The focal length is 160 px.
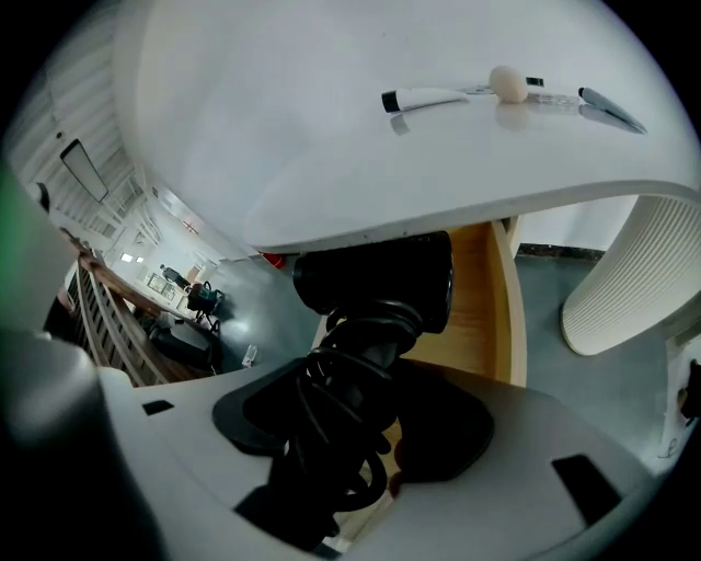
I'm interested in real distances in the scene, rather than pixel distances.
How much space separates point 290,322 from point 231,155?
1.26 meters

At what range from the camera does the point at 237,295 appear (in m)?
2.06

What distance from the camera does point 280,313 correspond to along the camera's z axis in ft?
4.55

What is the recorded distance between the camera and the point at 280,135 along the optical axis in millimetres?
579

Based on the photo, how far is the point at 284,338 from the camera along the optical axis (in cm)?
121.7

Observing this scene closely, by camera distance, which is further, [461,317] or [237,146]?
[237,146]

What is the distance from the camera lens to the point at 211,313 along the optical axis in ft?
7.39

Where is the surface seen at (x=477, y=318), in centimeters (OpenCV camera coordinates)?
(19.3, 5.8, 20.6)

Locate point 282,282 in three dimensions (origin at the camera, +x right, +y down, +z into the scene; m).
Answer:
(-0.684, 0.029, 1.645)

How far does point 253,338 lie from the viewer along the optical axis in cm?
138.1

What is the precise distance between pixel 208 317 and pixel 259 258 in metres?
1.38

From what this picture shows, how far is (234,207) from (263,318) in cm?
107.3

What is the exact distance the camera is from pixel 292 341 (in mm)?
1158

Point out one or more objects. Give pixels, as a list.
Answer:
- black hair dryer (377, 282)
- ribbed white table leg (625, 284)
- open wooden drawer (487, 313)

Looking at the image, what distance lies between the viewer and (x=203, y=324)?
2.22 meters

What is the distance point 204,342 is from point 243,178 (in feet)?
5.53

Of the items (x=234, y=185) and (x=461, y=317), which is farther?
(x=234, y=185)
